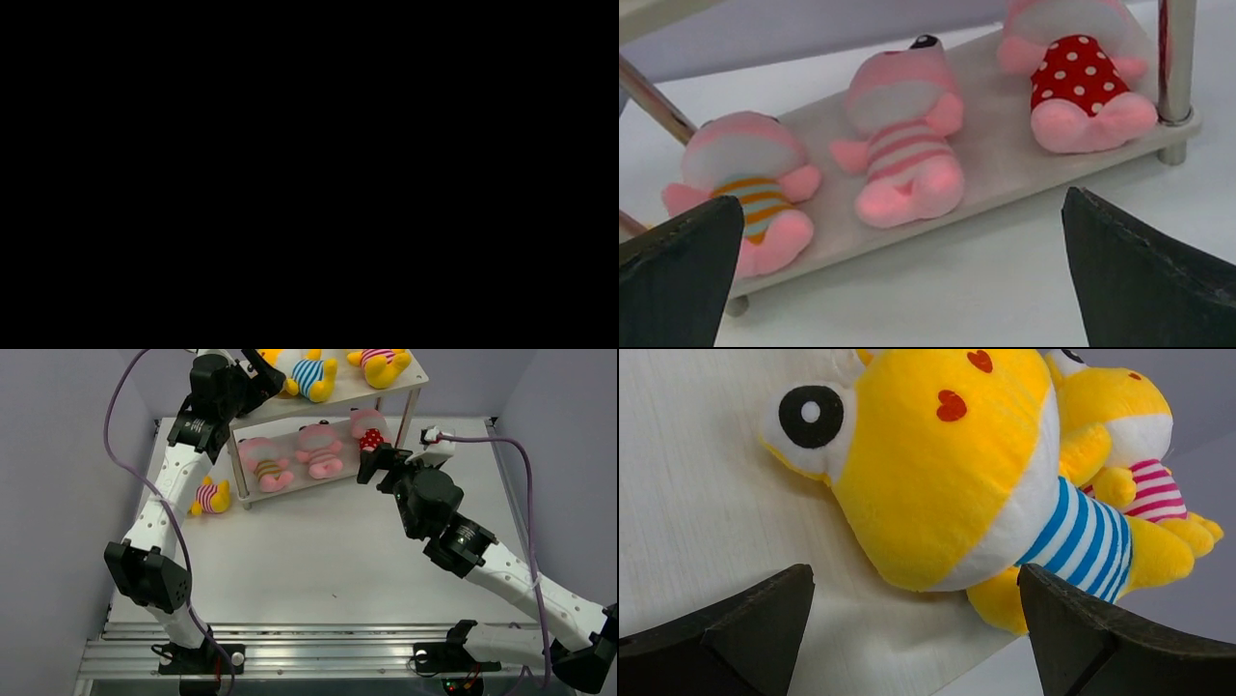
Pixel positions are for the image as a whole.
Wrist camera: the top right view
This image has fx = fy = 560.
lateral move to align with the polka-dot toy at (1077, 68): right by 133 millimetres
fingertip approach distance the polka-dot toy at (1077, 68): 246 millimetres
